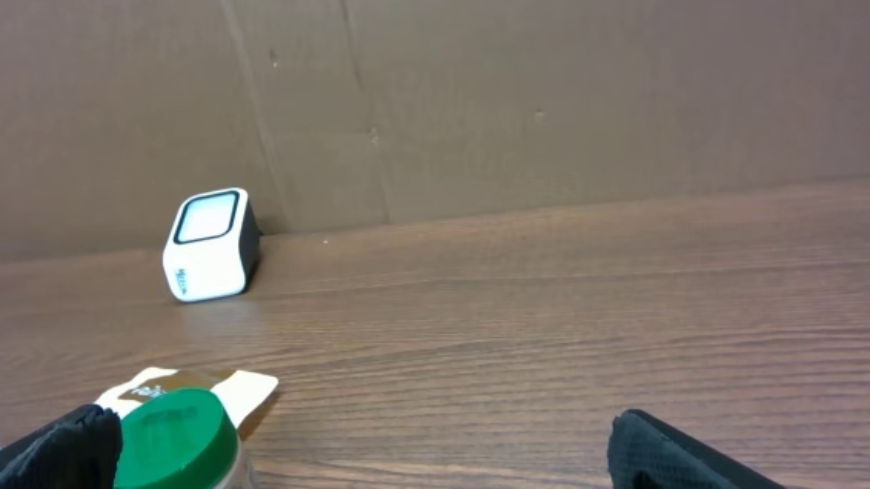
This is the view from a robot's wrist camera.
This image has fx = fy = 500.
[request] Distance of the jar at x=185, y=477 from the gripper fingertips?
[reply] 180mm
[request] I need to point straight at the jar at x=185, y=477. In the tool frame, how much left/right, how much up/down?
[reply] left by 89mm / down by 123mm
